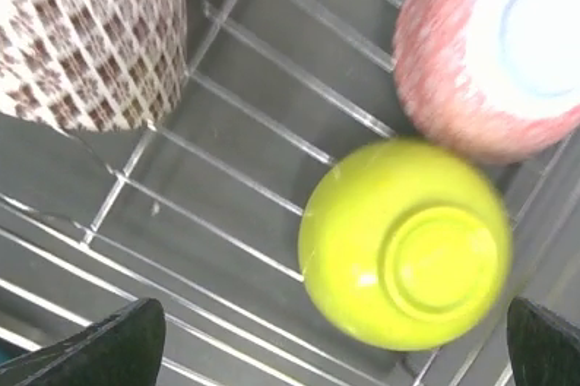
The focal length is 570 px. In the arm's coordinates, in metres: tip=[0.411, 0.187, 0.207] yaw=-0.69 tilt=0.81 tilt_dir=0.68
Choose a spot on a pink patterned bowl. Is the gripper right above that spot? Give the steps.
Pink patterned bowl: pixel (506, 22)
Going straight down, the gripper lands at: (272, 242)
Gap right in the picture ≈ 0.096 m
Gap up in the picture ≈ 0.105 m
Picture right, in the arm's axes = (cos(yaw), sin(yaw)) = (cos(-0.69), sin(-0.69)) = (0.771, -0.637)
Picture up, in the arm's axes = (-sin(yaw), cos(yaw)) = (0.637, 0.771)
Move = gap right × picture right + gap up × picture up = 0.096 × (0.771, -0.637) + 0.105 × (0.637, 0.771) = (0.141, 0.020) m
New position = tip + move = (0.411, 0.187) + (0.141, 0.020) = (0.552, 0.207) m
Distance to move = √(0.141² + 0.020²) = 0.142 m
Lined up (within 0.02 m)? 0.142 ≥ 0.02, so no
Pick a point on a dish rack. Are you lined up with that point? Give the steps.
Dish rack: pixel (25, 231)
Going straight down, the gripper lands at: (272, 242)
Gap right in the picture ≈ -0.129 m
Gap up in the picture ≈ 0.008 m
Picture right, in the arm's axes = (cos(yaw), sin(yaw)) = (cos(-0.69), sin(-0.69)) = (0.771, -0.637)
Picture up, in the arm's axes = (-sin(yaw), cos(yaw)) = (0.637, 0.771)
Move = gap right × picture right + gap up × picture up = -0.129 × (0.771, -0.637) + 0.008 × (0.637, 0.771) = (-0.094, 0.088) m
New position = tip + move = (0.411, 0.187) + (-0.094, 0.088) = (0.317, 0.275) m
Distance to move = √((-0.094)² + 0.088²) = 0.129 m
Lined up (within 0.02 m)? 0.129 ≥ 0.02, so no
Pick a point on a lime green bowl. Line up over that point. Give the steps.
Lime green bowl: pixel (405, 236)
Going straight down, the gripper lands at: (272, 242)
Gap right in the picture ≈ 0.051 m
Gap up in the picture ≈ 0.010 m
Picture right, in the arm's axes = (cos(yaw), sin(yaw)) = (cos(-0.69), sin(-0.69)) = (0.771, -0.637)
Picture up, in the arm's axes = (-sin(yaw), cos(yaw)) = (0.637, 0.771)
Move = gap right × picture right + gap up × picture up = 0.051 × (0.771, -0.637) + 0.010 × (0.637, 0.771) = (0.046, -0.025) m
New position = tip + move = (0.411, 0.187) + (0.046, -0.025) = (0.457, 0.162) m
Distance to move = √(0.046² + (-0.025)²) = 0.052 m
Lined up already (within 0.02 m)? 0.052 ≥ 0.02, so no
